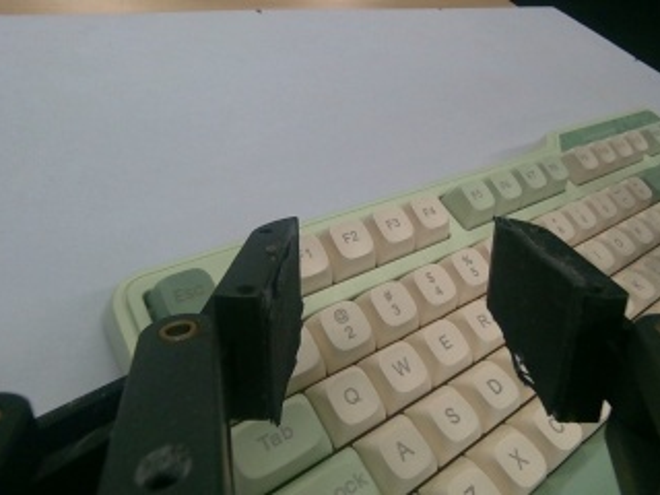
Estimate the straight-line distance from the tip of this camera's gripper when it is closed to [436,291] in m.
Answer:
0.05

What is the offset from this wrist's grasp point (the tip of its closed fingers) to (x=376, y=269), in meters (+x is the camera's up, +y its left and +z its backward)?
(-0.006, -0.001, -0.047)

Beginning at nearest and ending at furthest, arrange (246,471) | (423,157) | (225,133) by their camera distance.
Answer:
(246,471), (225,133), (423,157)

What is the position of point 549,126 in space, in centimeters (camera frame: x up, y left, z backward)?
(9.0, -16.5, -32.7)

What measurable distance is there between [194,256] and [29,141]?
120 mm

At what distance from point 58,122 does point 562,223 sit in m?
0.24

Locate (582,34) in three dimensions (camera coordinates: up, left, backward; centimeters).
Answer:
(24.1, -28.5, -48.9)

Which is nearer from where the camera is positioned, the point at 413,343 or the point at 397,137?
the point at 413,343

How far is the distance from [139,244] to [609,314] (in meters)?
0.17

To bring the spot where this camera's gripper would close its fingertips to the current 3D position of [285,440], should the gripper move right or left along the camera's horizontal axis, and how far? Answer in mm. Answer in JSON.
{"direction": "left", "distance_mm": 26}

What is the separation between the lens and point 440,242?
0.573 ft

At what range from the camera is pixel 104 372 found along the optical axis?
146 mm

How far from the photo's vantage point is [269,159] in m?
0.23

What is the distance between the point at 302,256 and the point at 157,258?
0.07 m

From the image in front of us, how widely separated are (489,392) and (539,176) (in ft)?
0.38

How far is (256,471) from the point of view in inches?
4.17

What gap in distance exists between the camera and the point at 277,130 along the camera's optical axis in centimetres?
25.0

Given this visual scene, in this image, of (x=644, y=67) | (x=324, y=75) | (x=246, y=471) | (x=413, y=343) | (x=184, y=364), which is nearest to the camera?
(x=184, y=364)

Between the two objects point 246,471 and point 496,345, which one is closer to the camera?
point 246,471

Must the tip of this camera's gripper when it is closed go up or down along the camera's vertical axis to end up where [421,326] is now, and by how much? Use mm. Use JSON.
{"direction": "down", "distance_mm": 24}

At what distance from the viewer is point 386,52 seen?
1.137 ft

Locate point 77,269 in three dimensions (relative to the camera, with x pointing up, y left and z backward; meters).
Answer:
(-0.008, 0.093, -0.168)

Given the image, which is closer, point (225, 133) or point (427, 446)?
point (427, 446)

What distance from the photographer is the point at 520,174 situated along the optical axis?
0.20 m

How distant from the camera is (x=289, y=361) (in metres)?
0.09

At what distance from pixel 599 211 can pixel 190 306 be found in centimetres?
18.5

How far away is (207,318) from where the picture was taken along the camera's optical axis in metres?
0.08
